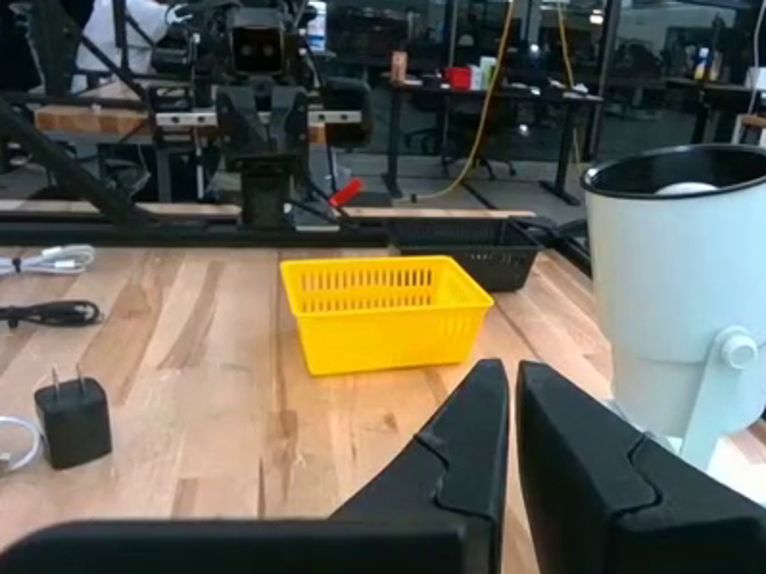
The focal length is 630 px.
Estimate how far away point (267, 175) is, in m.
0.698
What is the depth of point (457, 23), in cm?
426.8
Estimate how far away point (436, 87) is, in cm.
385.5
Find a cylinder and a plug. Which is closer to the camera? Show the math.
Cylinder: pixel (686, 204), depth ~ 29.9 cm
Plug: pixel (71, 402), depth ~ 34.4 cm
Comparison: 29.9 < 34.4
Answer: cylinder
